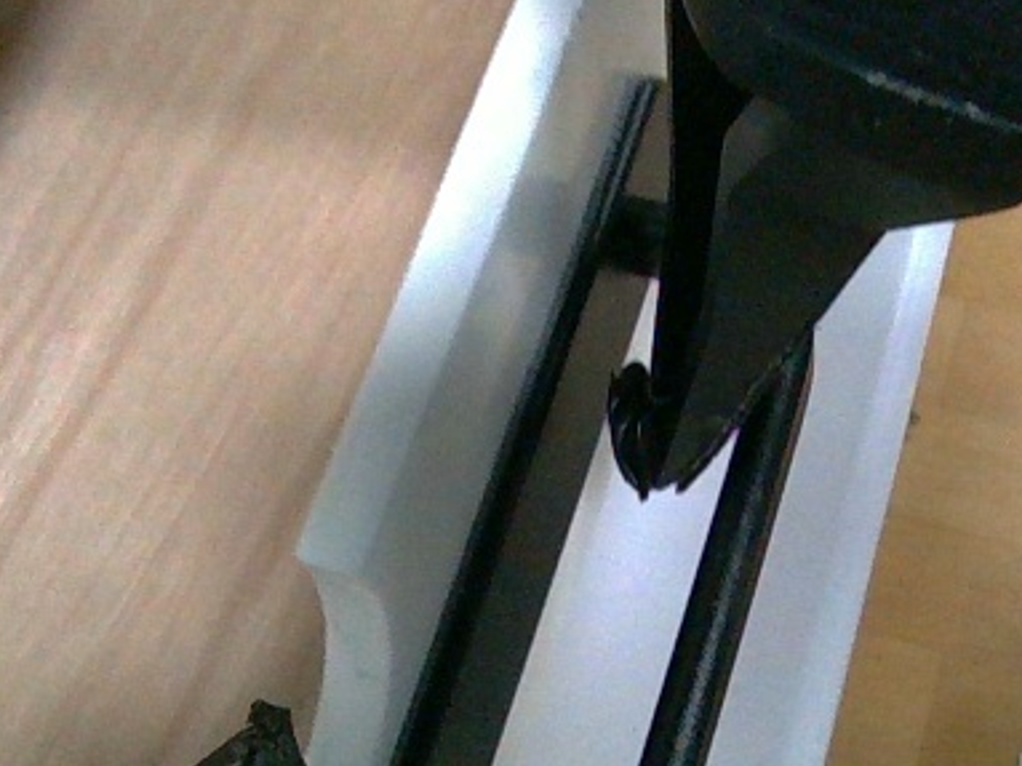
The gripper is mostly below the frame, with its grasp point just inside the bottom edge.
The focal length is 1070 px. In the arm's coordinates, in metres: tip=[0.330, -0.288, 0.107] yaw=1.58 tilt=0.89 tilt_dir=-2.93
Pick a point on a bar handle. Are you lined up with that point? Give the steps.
Bar handle: pixel (679, 735)
Where the gripper would land if lowered vertically: (738, 763)
Offset right in the image ≈ -0.007 m
Offset up in the image ≈ 0.003 m
Image right, in the arm's axes = (cos(yaw), sin(yaw)) = (cos(1.58), sin(1.58)) = (-0.009, 1.000)
Image up, in the arm's axes = (-sin(yaw), cos(yaw)) = (-1.000, -0.009)
Move = offset right × image right + offset up × image up = -0.007 × (-0.009, 1.000) + 0.003 × (-1.000, -0.009) = (-0.003, -0.007) m
Goal = tip + move = (0.330, -0.288) + (-0.003, -0.007) = (0.327, -0.295) m
Distance to move = √((-0.003)² + (-0.007)²) = 0.008 m
Lined up (within 0.02 m)? 0.008 < 0.02, so yes
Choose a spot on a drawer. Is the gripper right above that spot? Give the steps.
Drawer: pixel (76, 385)
Where the gripper would land if lowered vertically: (738, 763)
Offset right in the image ≈ -0.163 m
Offset up in the image ≈ 0.097 m
Image right, in the arm's axes = (cos(yaw), sin(yaw)) = (cos(1.58), sin(1.58)) = (-0.009, 1.000)
Image up, in the arm's axes = (-sin(yaw), cos(yaw)) = (-1.000, -0.009)
Move = offset right × image right + offset up × image up = -0.163 × (-0.009, 1.000) + 0.097 × (-1.000, -0.009) = (-0.096, -0.164) m
Goal = tip + move = (0.330, -0.288) + (-0.096, -0.164) = (0.234, -0.452) m
Distance to move = √((-0.096)² + (-0.164)²) = 0.190 m
Lined up (within 0.02 m)? 0.190 ≥ 0.02, so no
